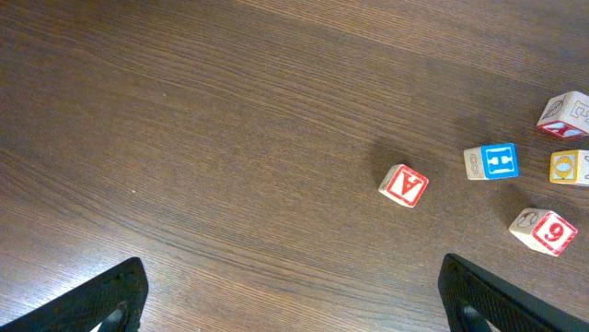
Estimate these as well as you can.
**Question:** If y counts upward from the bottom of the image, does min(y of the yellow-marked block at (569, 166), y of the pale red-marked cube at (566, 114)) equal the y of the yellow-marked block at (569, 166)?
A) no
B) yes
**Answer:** B)

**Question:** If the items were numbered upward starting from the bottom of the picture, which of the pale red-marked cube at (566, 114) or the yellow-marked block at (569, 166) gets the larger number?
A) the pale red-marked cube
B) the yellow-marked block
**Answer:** A)

